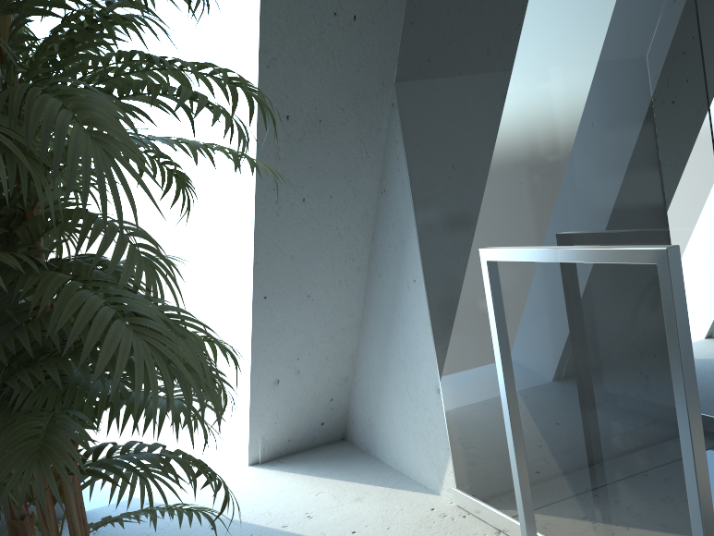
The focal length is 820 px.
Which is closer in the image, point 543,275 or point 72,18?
point 72,18

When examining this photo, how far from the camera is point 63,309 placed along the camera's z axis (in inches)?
41.0

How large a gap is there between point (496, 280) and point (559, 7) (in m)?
0.64

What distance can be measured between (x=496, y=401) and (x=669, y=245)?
0.98 meters

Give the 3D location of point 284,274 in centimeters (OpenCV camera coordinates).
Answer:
(-25, 2, 285)

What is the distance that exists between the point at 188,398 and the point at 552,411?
122 cm

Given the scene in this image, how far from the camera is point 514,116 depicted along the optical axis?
1974 millimetres

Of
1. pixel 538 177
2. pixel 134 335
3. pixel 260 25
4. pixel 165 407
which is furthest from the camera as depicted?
pixel 260 25

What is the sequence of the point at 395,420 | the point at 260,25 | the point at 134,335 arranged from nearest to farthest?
the point at 134,335
the point at 260,25
the point at 395,420

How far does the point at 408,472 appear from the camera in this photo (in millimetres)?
2987

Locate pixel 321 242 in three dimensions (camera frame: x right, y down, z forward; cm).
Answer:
(-12, -9, 283)

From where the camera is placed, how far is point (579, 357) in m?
1.90

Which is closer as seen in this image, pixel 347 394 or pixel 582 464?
pixel 582 464

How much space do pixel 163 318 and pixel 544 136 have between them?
1114 mm

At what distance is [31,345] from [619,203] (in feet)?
3.77

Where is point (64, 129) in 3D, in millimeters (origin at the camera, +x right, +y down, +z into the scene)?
(-340, -160, 953)

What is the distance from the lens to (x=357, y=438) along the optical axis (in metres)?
3.44

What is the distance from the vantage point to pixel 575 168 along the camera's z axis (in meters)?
1.79

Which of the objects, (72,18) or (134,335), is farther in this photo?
(72,18)

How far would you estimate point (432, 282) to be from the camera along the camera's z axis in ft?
8.31

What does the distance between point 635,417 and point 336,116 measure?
1285 mm

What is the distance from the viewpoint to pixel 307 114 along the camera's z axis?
248cm

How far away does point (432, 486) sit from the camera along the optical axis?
9.22 ft
